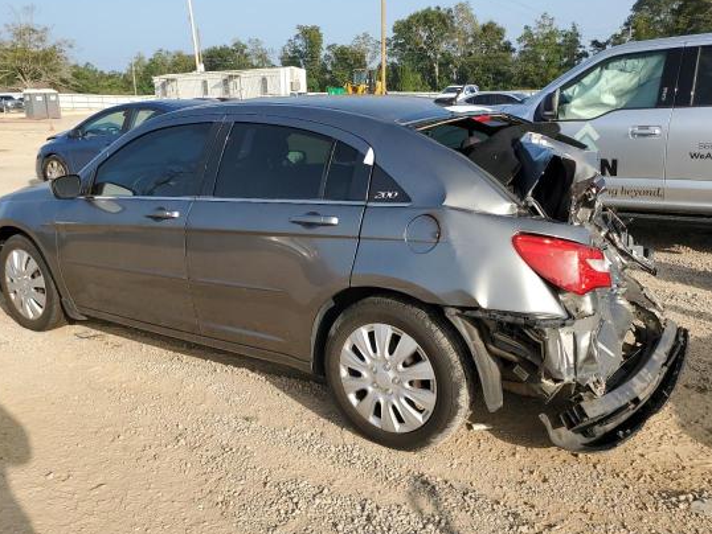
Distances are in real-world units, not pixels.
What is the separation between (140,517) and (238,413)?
968 mm

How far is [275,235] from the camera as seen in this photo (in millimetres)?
3325

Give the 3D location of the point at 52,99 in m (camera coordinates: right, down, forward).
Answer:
(-19.94, -10.99, 41.84)

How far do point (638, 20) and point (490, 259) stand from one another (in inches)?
2579

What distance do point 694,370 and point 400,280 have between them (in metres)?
2.20

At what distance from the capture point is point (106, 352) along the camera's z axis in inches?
175

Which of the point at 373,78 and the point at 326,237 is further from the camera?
the point at 373,78

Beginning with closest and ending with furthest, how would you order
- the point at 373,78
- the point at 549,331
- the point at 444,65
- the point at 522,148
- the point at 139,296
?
1. the point at 549,331
2. the point at 522,148
3. the point at 139,296
4. the point at 373,78
5. the point at 444,65

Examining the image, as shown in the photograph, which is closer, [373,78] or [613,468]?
[613,468]

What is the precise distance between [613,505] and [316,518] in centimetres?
127

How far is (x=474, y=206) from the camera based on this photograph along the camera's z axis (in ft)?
9.57

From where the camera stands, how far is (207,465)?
3.09 metres

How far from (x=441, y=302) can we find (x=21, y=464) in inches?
85.5

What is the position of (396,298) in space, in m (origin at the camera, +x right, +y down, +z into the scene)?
(0.19, 0.15, 3.05)

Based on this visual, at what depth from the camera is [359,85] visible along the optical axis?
40.3 m

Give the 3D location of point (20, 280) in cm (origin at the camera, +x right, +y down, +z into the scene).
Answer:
(-250, 10, 473)

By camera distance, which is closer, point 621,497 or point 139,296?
point 621,497

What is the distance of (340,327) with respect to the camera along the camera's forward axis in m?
3.19

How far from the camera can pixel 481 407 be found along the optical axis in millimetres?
3649

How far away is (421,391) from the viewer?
302cm

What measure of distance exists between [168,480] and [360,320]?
3.85 ft

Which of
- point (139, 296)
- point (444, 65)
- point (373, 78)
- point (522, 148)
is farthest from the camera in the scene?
point (444, 65)

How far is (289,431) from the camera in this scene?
11.2 ft
